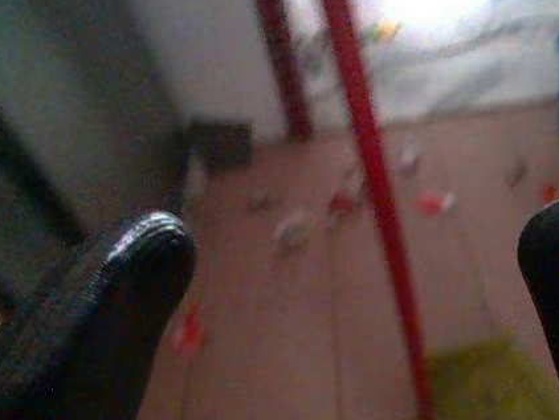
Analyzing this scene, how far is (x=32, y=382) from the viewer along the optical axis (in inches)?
2.51

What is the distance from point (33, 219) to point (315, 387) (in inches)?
21.32

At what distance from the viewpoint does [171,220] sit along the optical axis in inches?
3.81

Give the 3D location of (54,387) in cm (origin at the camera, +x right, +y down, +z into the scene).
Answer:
(-2.6, 2.1, 6.5)

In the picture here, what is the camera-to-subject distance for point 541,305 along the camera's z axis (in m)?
0.096

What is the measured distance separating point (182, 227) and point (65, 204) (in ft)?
2.680

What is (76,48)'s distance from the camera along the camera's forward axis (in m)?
0.956

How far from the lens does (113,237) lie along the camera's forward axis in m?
0.084

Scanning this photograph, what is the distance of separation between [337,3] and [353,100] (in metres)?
0.072

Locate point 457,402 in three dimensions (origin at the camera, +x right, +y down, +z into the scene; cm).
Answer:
(29.0, 31.2, 86.3)

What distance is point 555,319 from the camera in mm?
90

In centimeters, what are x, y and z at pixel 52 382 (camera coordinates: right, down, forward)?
(-2.6, 2.0, 6.5)

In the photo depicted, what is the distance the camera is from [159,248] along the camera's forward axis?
0.299ft

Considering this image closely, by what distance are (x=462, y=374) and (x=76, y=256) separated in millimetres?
919

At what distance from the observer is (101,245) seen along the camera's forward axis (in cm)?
8.1

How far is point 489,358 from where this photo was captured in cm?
89.8

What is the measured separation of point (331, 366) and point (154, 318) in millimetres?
922
